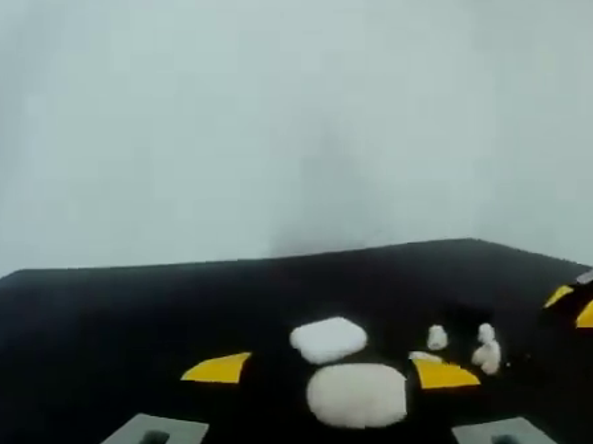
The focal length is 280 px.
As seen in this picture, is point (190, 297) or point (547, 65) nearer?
point (190, 297)

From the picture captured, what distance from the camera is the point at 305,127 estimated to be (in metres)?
0.518

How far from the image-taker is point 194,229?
47.7cm

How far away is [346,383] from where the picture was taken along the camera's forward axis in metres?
0.132

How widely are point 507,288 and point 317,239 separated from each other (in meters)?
0.371

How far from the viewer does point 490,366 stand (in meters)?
0.158

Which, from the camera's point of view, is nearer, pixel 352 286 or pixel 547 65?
pixel 352 286

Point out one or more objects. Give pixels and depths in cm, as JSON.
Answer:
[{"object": "charging case", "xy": [356, 395], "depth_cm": 12.4}]

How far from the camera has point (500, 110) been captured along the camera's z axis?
0.615 metres

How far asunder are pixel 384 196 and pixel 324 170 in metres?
0.162

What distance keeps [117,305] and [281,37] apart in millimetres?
523

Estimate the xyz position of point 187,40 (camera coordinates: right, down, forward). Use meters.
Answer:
(-0.206, -0.323, 0.401)

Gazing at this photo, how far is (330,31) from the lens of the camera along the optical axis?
491 millimetres

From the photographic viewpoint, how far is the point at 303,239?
560 millimetres

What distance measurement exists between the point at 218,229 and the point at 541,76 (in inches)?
35.52

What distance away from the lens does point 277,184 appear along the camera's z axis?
521mm

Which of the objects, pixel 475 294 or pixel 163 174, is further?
pixel 163 174

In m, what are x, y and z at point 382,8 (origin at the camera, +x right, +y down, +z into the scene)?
(0.189, -0.523, 0.515)
